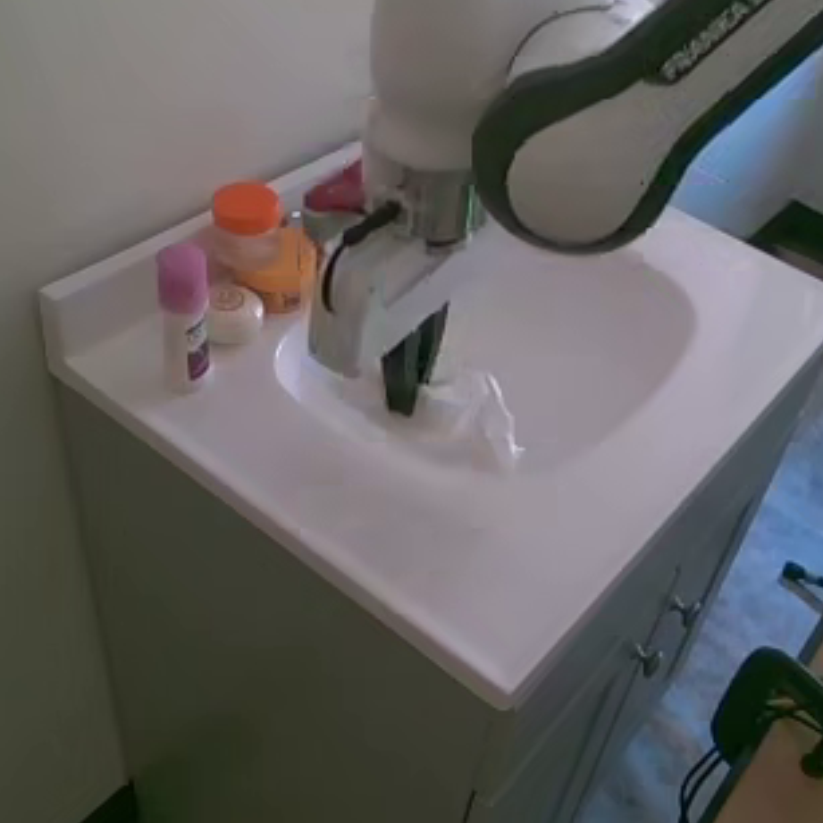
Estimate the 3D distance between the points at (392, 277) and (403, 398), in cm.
14.4
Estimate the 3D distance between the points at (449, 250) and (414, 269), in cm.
2.5
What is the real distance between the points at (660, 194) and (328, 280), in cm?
20.1
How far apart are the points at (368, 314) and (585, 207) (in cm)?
17.4
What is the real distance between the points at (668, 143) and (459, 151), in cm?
15.0
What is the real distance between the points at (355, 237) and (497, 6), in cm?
15.0
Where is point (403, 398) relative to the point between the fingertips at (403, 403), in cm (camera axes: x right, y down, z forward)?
0.2, -0.4, -2.7
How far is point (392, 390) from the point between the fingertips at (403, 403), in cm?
2.8
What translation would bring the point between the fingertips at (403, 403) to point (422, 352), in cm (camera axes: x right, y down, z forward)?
1.6, -3.7, -3.1
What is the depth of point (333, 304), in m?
0.62
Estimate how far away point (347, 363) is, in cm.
63.8
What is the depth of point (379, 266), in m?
0.62
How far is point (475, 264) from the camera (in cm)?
73.5
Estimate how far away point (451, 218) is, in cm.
62.9
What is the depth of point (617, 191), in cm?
50.3
